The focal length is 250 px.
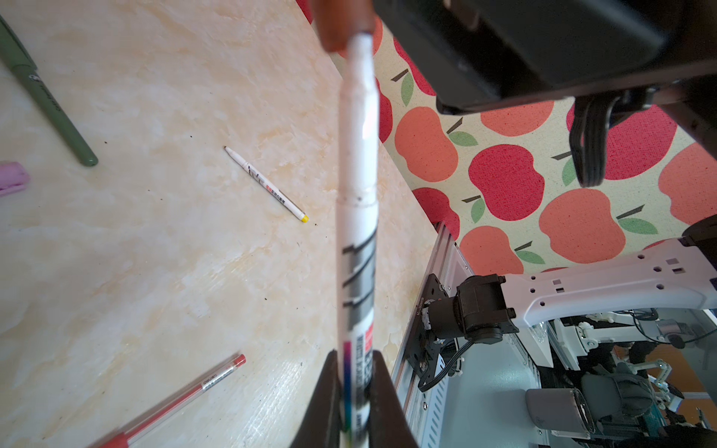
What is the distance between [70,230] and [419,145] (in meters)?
0.634

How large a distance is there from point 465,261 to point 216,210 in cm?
66.4

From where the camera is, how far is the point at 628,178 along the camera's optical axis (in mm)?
505

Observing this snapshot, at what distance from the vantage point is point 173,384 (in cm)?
19.6

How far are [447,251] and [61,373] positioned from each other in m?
0.660

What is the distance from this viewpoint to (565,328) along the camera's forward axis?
1106 mm

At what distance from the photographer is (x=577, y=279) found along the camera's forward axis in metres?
0.325

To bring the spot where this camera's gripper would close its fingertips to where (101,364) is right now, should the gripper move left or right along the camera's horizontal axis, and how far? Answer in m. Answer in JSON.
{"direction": "left", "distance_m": 0.173}

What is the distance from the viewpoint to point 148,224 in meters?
0.222

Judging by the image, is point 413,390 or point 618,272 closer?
point 618,272

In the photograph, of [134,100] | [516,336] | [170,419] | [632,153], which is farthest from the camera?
[516,336]

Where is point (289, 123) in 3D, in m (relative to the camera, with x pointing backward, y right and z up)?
(-0.405, -0.102, 0.143)

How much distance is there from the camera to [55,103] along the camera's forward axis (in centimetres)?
19.9

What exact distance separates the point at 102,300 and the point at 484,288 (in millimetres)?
440

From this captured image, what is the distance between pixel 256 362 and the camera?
24.3 cm

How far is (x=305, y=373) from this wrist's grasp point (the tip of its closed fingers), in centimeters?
21.4

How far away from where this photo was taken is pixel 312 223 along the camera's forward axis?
360 millimetres

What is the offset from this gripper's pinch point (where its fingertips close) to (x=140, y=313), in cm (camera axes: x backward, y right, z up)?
(-10.3, -16.6, -1.9)

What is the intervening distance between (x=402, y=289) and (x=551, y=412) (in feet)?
1.697

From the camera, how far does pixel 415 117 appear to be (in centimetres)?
63.0

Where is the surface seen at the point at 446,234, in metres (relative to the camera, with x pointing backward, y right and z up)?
(-0.700, 0.262, -0.041)

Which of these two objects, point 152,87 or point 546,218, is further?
point 546,218

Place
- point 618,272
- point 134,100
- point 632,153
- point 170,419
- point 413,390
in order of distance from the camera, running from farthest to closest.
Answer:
point 632,153
point 413,390
point 618,272
point 134,100
point 170,419

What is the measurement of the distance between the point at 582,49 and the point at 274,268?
0.956 ft

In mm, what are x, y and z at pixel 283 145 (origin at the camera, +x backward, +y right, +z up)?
(-379, -105, 104)

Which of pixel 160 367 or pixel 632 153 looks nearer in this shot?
pixel 160 367

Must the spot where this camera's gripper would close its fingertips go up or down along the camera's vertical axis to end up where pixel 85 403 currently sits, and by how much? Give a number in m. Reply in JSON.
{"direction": "down", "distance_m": 0.061}
